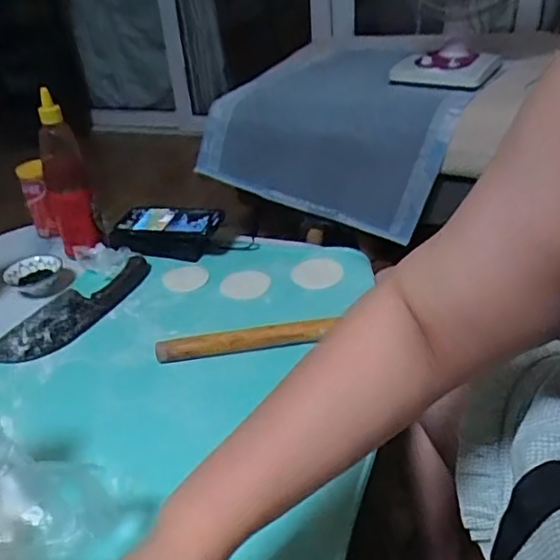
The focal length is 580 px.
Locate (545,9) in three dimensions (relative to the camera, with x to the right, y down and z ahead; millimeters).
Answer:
(920, -939, 2001)

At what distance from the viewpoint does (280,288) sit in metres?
0.810

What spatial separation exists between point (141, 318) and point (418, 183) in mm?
864

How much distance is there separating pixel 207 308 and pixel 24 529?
1.239 ft

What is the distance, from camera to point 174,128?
2.731 metres

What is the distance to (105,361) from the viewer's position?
0.693 meters

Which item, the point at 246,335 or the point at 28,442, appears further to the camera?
the point at 246,335

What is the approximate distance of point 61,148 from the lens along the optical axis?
0.861m

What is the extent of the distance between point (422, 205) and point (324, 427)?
1151mm

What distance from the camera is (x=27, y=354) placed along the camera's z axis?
72.6cm

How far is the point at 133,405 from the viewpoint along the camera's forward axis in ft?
2.125

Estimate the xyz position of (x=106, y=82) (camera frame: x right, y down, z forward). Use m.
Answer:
(-0.756, -0.859, 2.510)

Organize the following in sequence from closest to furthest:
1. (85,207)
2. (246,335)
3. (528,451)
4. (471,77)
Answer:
(528,451), (246,335), (85,207), (471,77)

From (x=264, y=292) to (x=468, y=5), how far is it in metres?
1.376

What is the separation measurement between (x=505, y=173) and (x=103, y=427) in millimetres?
487

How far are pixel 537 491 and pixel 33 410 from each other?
1.668 feet

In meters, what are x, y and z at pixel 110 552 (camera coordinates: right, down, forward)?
(-0.144, 0.232, 0.491)

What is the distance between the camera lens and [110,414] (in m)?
0.634

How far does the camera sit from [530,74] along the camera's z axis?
59.67 inches

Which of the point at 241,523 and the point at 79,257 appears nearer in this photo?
the point at 241,523

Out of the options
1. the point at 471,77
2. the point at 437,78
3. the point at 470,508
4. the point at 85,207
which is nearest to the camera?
the point at 470,508

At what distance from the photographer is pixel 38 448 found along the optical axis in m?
0.586

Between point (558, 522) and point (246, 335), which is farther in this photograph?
point (246, 335)
